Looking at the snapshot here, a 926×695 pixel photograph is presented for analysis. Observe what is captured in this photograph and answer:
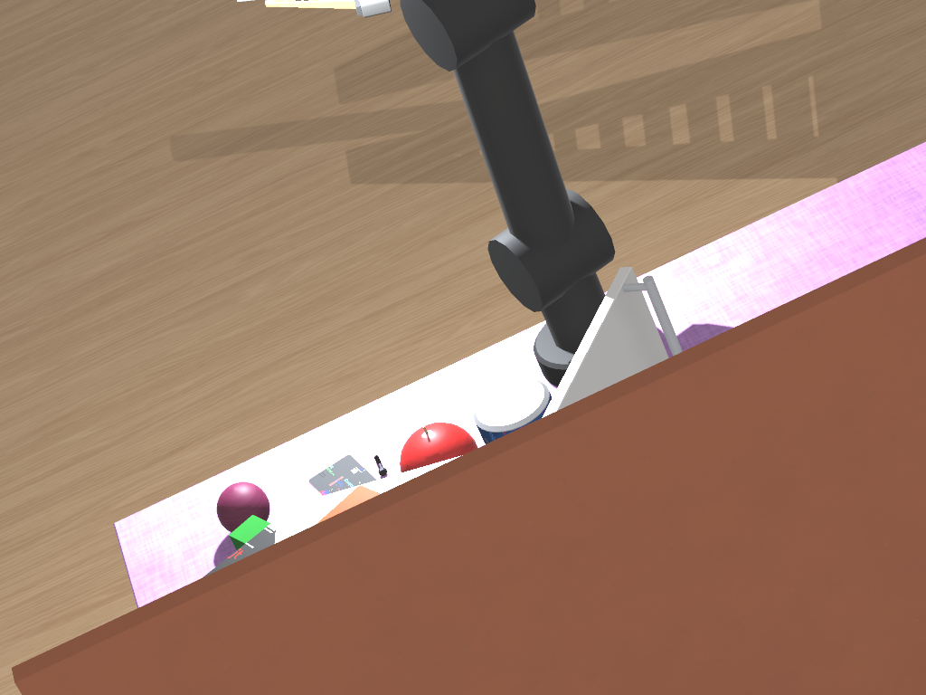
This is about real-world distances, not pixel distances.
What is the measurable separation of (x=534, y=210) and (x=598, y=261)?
10.7cm

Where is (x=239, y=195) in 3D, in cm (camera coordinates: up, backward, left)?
(28.9, -574.4, 42.4)

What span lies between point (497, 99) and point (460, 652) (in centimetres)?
78.6

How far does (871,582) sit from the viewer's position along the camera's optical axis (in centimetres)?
246.8

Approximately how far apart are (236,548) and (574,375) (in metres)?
0.448

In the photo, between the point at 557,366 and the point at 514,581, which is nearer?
the point at 514,581

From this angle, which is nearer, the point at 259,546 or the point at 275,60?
the point at 259,546

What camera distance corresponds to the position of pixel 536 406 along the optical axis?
3.172m

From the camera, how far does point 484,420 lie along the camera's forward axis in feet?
10.455

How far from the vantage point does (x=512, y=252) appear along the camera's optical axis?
10.307ft

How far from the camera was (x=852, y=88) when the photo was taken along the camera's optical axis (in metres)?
5.272

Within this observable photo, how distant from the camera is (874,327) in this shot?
2.345 meters

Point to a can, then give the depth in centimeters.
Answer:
(511, 407), 318.7 centimeters

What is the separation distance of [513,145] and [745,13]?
2.631 m

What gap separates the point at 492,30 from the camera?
295.2cm

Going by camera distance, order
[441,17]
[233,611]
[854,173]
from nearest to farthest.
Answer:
[233,611] < [441,17] < [854,173]

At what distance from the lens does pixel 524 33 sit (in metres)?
5.843

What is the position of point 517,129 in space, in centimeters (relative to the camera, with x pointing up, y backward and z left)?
(21.8, -304.3, -5.5)
